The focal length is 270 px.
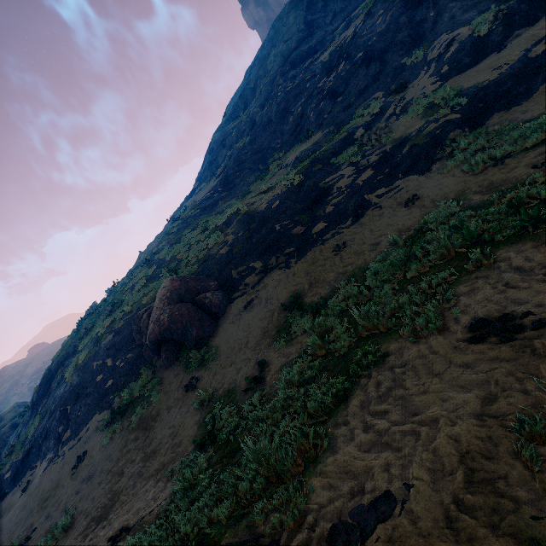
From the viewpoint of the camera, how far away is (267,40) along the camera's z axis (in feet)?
128

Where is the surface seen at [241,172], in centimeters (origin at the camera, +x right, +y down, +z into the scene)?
(-295, -951, 2591)

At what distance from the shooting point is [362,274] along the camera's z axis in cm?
742

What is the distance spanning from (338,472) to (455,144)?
36.5 ft

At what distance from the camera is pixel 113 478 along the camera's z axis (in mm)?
7719

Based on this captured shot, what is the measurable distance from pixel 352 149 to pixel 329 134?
4.84 m

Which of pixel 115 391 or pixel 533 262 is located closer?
pixel 533 262

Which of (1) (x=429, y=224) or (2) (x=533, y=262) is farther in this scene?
(1) (x=429, y=224)

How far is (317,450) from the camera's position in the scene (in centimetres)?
300

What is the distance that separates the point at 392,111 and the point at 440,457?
1592 centimetres

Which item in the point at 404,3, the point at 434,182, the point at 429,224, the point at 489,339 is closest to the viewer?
the point at 489,339

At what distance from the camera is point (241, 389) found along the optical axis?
6.76 m

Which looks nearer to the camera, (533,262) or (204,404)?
(533,262)

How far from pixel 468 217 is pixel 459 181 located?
277cm

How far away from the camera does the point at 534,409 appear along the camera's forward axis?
6.75 ft

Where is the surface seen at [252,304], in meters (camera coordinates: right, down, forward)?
(-0.82, 1.22, 10.69)

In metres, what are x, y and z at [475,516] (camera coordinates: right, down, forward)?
(1.23, 1.48, 1.65)

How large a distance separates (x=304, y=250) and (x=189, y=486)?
8.59m

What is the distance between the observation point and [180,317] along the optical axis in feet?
36.2

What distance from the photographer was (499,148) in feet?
25.2

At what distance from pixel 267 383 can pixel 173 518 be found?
284 cm

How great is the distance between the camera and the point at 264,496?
2770mm

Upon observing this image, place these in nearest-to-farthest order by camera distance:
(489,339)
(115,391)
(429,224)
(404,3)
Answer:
1. (489,339)
2. (429,224)
3. (115,391)
4. (404,3)
